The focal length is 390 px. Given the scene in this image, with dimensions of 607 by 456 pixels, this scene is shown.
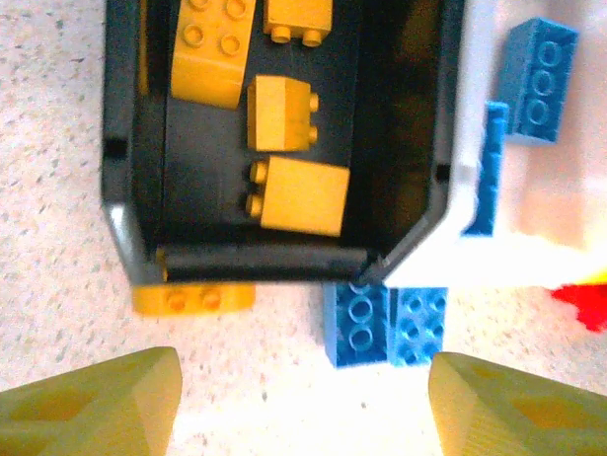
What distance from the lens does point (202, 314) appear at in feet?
0.61

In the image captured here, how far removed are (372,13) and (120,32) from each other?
127 millimetres

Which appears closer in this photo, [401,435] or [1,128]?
[1,128]

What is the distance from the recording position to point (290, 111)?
17.3cm

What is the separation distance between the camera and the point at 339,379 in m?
0.23

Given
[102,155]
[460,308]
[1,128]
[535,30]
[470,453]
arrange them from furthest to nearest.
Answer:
[460,308] > [535,30] > [1,128] > [102,155] > [470,453]

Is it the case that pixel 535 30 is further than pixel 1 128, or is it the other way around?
pixel 535 30

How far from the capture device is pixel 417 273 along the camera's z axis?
0.631 feet

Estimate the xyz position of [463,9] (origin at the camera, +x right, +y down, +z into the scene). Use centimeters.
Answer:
(5.8, -7.9, 13.9)

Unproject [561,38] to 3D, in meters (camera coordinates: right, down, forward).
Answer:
(0.142, -0.105, 0.212)

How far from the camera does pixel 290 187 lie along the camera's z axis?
174 millimetres

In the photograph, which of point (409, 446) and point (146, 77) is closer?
point (146, 77)

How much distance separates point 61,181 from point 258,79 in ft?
0.35

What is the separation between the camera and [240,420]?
21.9 centimetres

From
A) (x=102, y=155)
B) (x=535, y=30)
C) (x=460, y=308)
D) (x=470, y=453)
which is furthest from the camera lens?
(x=460, y=308)

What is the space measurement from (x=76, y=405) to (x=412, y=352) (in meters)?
0.18

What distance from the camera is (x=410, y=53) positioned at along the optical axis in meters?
0.16

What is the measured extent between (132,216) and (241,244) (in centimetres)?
5.2

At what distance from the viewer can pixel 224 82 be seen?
6.83 inches

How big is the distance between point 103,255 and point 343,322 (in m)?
0.13

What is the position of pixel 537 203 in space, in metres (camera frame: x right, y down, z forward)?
(0.142, -0.015, 0.234)

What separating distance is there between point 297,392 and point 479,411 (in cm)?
17.4

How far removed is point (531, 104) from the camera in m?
0.21
